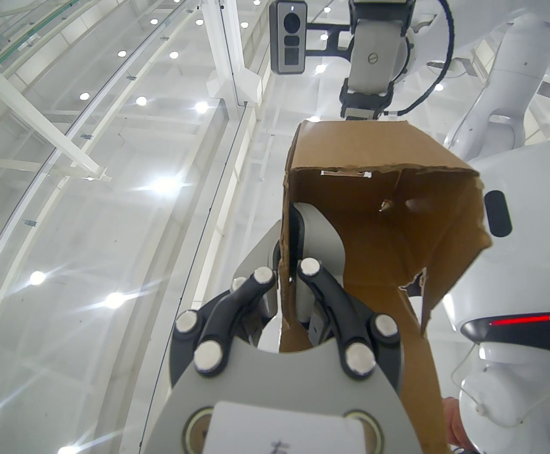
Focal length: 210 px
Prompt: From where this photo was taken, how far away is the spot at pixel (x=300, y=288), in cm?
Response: 8.6 cm

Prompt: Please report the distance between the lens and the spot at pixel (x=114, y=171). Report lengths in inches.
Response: 151.5 in

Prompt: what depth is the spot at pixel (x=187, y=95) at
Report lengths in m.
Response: 4.699 m

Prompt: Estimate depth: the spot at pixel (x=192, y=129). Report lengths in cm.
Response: 456.1 cm

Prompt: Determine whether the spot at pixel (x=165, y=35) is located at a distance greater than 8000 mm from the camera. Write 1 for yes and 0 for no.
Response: 0

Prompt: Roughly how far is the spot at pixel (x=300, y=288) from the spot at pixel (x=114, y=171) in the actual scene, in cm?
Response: 511.1 cm

